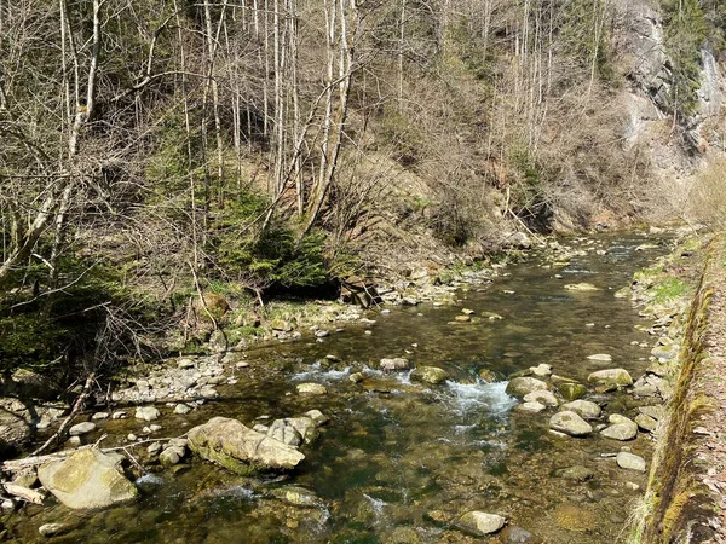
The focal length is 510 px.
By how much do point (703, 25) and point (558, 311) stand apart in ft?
144

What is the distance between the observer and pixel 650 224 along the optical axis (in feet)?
95.9

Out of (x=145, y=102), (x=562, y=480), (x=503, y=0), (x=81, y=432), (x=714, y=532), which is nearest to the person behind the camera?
(x=714, y=532)

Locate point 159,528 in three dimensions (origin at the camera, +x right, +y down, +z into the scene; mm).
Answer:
(-1830, 2308, 4570)

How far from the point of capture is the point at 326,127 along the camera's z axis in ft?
40.9

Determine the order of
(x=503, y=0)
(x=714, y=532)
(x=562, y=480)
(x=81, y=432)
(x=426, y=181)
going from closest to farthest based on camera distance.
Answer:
(x=714, y=532) → (x=562, y=480) → (x=81, y=432) → (x=426, y=181) → (x=503, y=0)

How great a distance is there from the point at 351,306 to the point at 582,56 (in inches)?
1190

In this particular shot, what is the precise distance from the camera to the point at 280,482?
5250mm

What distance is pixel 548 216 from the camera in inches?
1009

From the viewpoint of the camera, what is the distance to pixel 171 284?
8.62 meters

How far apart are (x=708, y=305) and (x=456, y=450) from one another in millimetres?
3708

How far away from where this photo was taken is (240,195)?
11.3m

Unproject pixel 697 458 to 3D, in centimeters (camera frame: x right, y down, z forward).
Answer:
(214, 119, 325)

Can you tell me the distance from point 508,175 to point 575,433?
19.0 m

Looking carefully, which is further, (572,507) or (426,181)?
(426,181)

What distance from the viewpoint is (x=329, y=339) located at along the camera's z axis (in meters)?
9.86

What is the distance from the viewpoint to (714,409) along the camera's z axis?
3.82 metres

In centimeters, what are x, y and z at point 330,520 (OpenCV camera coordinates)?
(-30, 230, 471)

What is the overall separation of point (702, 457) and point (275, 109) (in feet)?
47.4

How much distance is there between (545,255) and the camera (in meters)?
19.3

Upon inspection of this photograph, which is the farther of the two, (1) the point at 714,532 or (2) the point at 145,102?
(2) the point at 145,102

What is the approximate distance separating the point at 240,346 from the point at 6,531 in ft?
16.6

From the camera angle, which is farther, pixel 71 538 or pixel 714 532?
pixel 71 538
